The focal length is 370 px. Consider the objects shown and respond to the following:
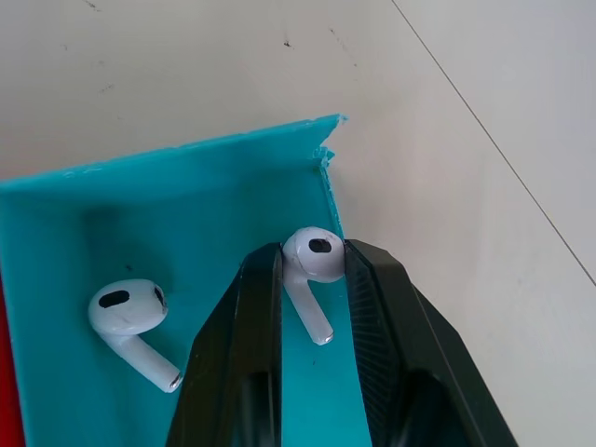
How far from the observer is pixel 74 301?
0.101 metres

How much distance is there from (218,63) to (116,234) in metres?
0.068

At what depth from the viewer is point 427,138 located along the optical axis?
136mm

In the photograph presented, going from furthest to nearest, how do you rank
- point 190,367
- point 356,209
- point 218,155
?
point 356,209
point 218,155
point 190,367

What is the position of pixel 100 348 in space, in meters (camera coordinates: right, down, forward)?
(-0.056, 0.036, 0.106)

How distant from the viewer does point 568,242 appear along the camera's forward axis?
14.0cm

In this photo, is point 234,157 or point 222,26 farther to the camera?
point 222,26

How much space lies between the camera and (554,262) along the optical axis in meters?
0.138

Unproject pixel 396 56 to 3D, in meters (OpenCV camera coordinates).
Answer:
(0.039, -0.063, 0.139)

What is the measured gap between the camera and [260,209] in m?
0.120

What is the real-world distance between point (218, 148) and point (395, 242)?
0.072 metres

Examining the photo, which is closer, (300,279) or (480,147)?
(300,279)

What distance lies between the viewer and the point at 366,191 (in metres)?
0.129

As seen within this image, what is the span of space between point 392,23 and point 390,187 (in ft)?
0.212

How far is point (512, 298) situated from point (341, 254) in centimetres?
8.1

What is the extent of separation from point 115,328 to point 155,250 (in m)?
0.026

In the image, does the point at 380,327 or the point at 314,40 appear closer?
the point at 380,327

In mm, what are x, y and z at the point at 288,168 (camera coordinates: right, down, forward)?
(-2, -17, 116)

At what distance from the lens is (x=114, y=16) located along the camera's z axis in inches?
5.02

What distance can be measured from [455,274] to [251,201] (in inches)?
3.03

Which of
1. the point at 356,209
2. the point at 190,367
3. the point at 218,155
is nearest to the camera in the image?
the point at 190,367

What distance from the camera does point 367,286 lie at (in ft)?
0.244

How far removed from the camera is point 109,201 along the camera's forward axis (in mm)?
104
